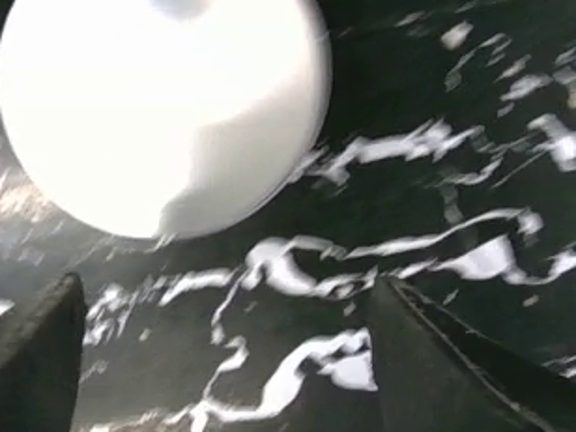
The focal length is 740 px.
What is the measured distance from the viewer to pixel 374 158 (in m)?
0.26

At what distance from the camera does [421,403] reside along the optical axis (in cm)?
10.8

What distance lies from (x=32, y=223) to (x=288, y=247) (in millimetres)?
92

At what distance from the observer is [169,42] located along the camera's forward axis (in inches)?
7.11

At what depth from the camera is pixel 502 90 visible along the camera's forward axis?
0.853 feet

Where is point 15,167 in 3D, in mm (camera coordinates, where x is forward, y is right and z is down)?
(251, -96, -17)

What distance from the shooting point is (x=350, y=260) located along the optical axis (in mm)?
266

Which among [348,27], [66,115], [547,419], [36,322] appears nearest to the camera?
[547,419]

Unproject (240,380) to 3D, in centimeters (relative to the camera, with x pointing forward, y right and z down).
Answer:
(27.1, -1.8, 6.0)

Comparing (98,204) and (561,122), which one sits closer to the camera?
(98,204)

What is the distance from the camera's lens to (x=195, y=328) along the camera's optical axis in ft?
0.87

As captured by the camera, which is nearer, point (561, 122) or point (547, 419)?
point (547, 419)

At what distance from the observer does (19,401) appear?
0.328 ft

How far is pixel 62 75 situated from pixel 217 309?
0.373 feet

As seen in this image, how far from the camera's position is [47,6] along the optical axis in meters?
0.18

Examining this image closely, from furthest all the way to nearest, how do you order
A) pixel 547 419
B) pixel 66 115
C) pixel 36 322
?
pixel 66 115 → pixel 36 322 → pixel 547 419

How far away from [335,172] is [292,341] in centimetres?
6.3

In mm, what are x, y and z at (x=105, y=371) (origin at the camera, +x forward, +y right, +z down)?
(267, -67, 57)

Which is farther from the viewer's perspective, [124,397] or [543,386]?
[124,397]

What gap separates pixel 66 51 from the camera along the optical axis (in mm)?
180

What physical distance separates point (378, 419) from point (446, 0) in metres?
0.15

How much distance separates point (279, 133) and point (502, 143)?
0.11 m

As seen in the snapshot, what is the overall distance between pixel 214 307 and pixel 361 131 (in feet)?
0.27
